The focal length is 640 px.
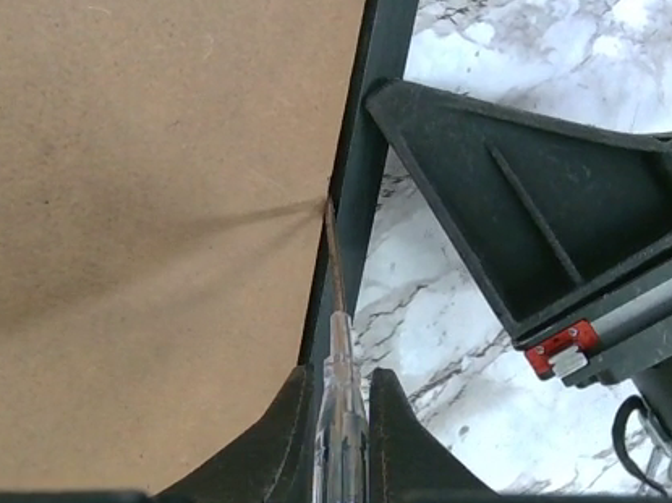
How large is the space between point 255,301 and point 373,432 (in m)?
0.100

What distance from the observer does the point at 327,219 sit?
0.199 metres

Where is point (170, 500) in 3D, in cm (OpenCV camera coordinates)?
(-1.9, 2.9, 7.3)

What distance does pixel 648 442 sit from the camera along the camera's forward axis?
40.5 centimetres

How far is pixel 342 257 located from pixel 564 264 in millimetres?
72

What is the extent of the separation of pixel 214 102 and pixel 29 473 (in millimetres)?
112

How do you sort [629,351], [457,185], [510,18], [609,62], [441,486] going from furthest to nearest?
[609,62], [510,18], [457,185], [629,351], [441,486]

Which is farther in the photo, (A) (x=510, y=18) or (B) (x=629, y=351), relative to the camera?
(A) (x=510, y=18)

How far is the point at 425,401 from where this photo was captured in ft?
0.879

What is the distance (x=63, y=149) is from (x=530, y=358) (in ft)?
0.430

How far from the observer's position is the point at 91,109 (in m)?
0.156

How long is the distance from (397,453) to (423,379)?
178 mm

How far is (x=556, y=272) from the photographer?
173mm

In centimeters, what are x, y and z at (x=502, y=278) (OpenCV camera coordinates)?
(4.8, 0.8, 17.8)

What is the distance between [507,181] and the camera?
0.582ft

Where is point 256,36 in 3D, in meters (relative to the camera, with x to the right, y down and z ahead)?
(-0.020, -0.056, 0.172)

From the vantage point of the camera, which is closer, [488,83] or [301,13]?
[301,13]

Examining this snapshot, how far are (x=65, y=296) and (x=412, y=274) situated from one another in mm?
125

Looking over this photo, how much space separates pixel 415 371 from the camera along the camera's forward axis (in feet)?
0.850

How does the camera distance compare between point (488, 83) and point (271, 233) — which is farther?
point (488, 83)

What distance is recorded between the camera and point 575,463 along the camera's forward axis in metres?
0.360

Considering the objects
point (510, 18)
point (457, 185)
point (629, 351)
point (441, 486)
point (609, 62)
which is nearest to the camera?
point (441, 486)

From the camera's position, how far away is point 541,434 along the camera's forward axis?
1.078ft
